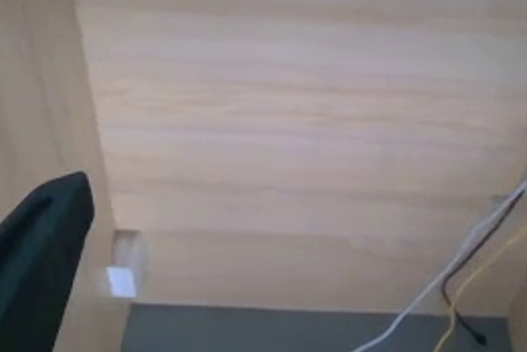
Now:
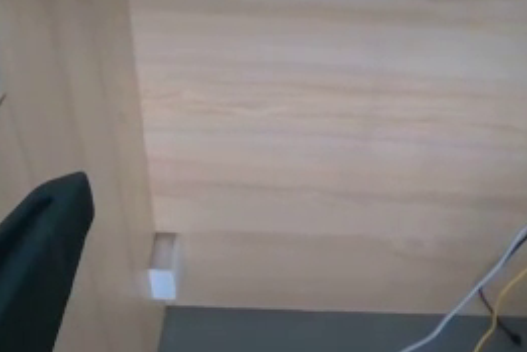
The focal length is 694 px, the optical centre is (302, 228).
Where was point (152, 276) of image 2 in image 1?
[110, 273]
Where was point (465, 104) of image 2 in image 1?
[417, 103]
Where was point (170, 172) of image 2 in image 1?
[126, 170]
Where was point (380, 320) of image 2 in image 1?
[344, 319]
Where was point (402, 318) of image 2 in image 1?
[363, 317]
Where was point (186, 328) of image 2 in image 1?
[147, 326]
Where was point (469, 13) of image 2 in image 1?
[415, 11]
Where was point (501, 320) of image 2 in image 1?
[465, 320]
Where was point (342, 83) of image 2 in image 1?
[292, 82]
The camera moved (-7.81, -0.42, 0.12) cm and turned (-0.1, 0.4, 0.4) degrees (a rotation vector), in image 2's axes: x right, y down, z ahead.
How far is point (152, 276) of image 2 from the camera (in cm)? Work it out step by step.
Same point in image 1: (110, 273)
Lens distortion: small
Without the rotation = (110, 273) rotated by (0.1, -0.4, -0.4) degrees = (105, 273)
Disparity in x = 105 - 152 = -47 px
Pixels from centre = 105 - 302 = -197 px
Depth = (focal length × move right - pixels from centre × move ahead) / disparity = (694 × (-7.81) - (-197) × 0.12) / (-47) = (-5420.14 - (-23.64)) / (-47) = -5396.5 / (-47) = 114.8 cm
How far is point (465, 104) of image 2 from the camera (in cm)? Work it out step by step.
Same point in image 1: (417, 103)
Lens distortion: small
Without the rotation = (417, 103) rotated by (0.1, -0.4, -0.4) degrees = (411, 101)
Disparity in x = 411 - 465 = -54 px
Pixels from centre = 411 - 302 = 109 px
Depth = (focal length × move right - pixels from centre × move ahead) / disparity = (694 × (-7.81) - 109 × 0.12) / (-54) = (-5420.14 - 13.08) / (-54) = -5433.22 / (-54) = 100.6 cm
